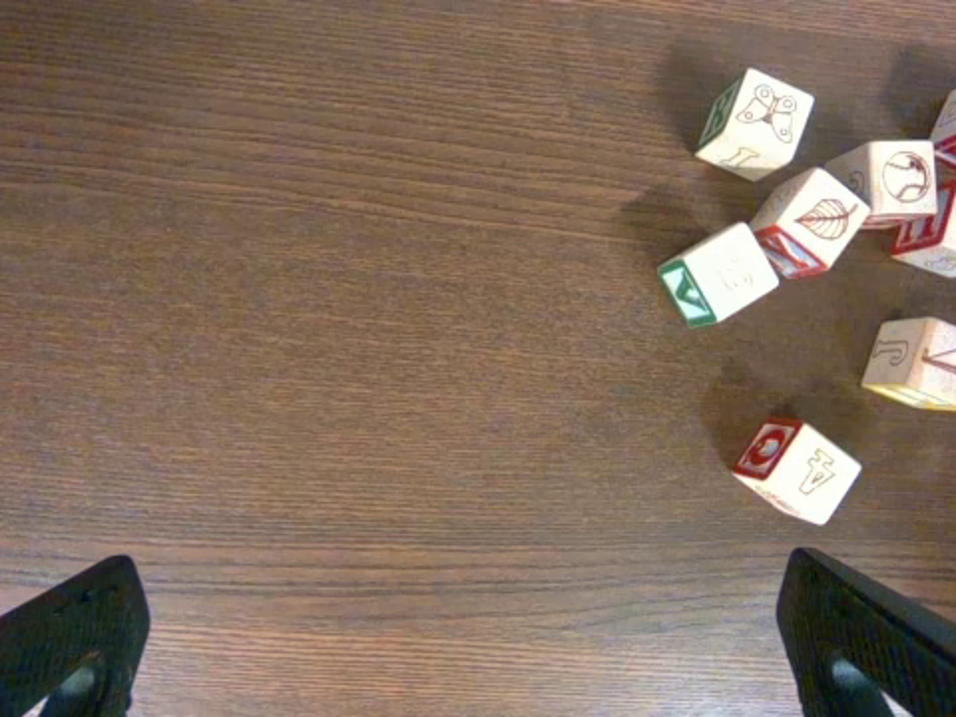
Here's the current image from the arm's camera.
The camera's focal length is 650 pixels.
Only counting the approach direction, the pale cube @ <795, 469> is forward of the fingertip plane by 0.14 meters.
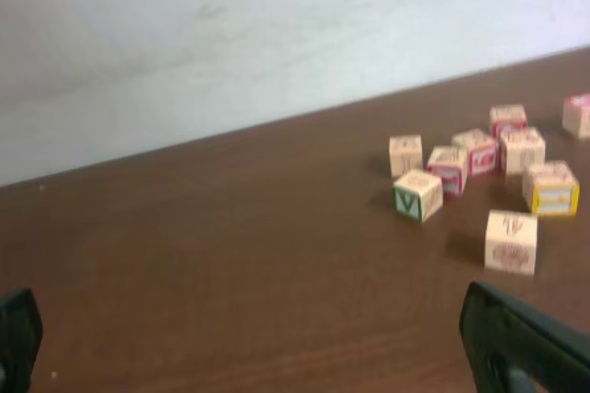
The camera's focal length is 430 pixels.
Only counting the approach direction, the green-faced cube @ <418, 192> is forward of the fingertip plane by 0.24 meters.
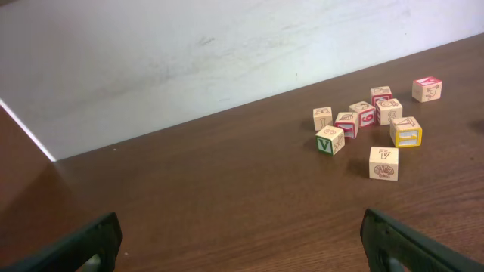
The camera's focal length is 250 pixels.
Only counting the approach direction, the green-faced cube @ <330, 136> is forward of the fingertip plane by 0.25 meters.
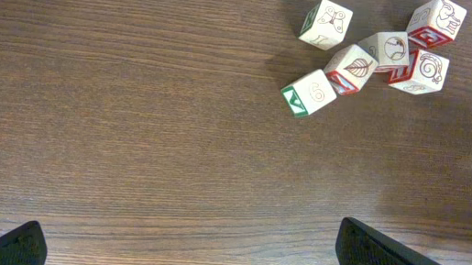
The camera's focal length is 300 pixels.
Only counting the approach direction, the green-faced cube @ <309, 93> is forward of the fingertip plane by 0.17 meters.
